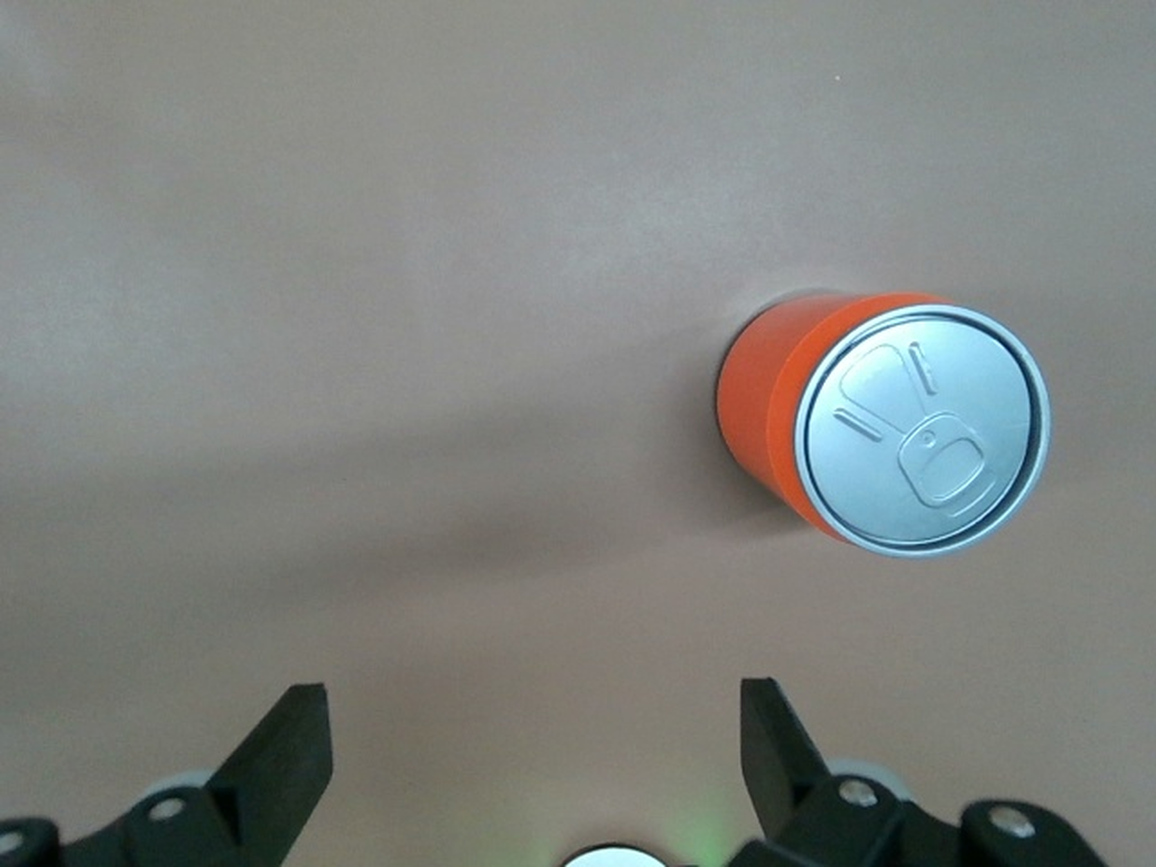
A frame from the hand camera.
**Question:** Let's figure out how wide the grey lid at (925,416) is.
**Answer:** about 0.168 meters

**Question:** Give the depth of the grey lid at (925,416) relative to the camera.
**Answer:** about 0.445 meters

